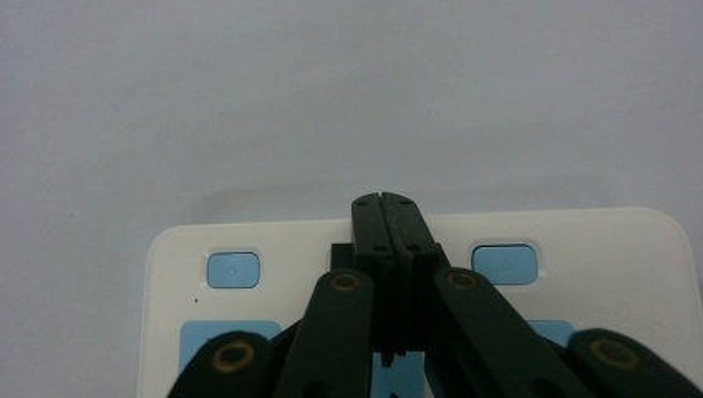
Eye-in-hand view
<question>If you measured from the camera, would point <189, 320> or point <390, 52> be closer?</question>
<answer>Point <189, 320>.</answer>
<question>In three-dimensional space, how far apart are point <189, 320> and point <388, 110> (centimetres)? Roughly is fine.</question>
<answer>11 centimeters.</answer>
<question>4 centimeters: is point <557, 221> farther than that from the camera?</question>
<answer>Yes.</answer>
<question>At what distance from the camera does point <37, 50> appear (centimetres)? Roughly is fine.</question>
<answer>18 centimeters.</answer>
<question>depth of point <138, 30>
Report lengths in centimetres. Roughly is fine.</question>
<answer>17 centimeters.</answer>
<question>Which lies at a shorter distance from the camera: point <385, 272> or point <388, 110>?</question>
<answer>Point <385, 272>.</answer>
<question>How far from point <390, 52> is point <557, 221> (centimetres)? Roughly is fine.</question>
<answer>10 centimeters.</answer>
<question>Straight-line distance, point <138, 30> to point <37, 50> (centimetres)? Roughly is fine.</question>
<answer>5 centimeters.</answer>
